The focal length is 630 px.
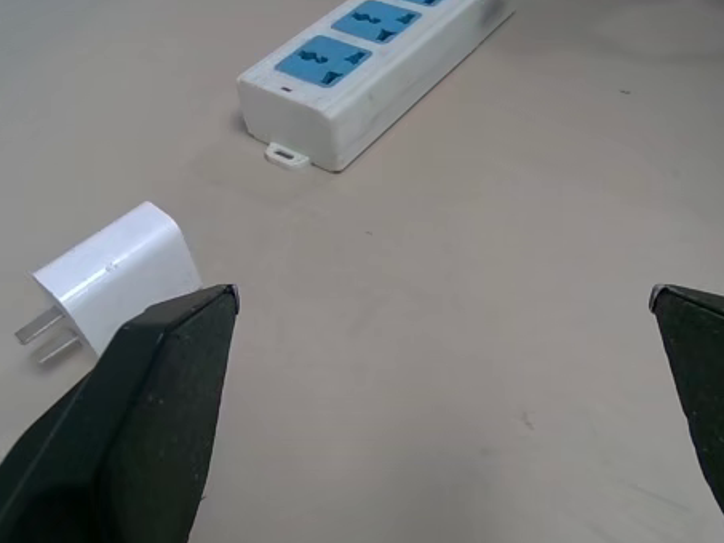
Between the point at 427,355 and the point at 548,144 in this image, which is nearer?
the point at 427,355

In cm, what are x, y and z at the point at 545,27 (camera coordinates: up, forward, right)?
(13.5, 34.2, 10.2)

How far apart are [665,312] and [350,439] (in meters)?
0.118

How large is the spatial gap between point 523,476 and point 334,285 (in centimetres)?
9.5

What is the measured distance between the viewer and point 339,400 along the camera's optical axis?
0.673 ft

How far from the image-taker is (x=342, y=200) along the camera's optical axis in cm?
26.5

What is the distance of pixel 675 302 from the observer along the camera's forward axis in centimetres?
9.7

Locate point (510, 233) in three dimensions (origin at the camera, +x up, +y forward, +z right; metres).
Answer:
(0.015, 0.245, 0.058)

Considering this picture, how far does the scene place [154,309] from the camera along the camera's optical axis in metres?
0.091

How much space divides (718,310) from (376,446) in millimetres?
128

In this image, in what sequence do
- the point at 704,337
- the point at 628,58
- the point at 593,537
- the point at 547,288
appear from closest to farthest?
the point at 704,337 → the point at 593,537 → the point at 547,288 → the point at 628,58

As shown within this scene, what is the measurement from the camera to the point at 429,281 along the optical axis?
233mm

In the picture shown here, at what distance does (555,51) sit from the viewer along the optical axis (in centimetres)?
32.6

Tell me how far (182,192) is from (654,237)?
7.73 inches

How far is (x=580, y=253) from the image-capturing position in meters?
0.237

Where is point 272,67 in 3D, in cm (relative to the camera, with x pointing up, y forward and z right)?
(8.9, 27.2, -3.9)

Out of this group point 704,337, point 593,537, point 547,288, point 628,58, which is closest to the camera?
point 704,337

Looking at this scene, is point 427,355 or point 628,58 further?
point 628,58

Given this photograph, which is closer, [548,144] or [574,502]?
[574,502]

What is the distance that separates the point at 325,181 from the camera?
0.898ft

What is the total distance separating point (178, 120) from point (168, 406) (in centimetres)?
26.3

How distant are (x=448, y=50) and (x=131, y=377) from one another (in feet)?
0.899

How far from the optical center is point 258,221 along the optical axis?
0.261 meters
